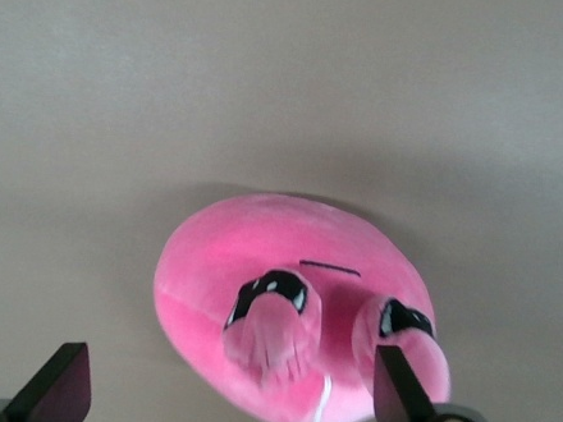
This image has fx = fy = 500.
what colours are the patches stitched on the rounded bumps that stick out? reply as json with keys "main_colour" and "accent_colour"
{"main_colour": "black", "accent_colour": "white"}
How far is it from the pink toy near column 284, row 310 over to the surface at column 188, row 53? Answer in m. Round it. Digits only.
0.22
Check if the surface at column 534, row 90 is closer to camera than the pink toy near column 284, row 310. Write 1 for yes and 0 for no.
0
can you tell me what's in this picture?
a pink plush toy with rounded bumps sits on a plain grey surface, with dark gripper fingers at the bottom of the view.
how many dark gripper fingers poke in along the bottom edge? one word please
two
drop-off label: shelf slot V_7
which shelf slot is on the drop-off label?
the label says shelf slot V_7.
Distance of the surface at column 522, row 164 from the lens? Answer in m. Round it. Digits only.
0.40
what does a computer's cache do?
it keeps recently or often used data close by so it can be fetched faster.
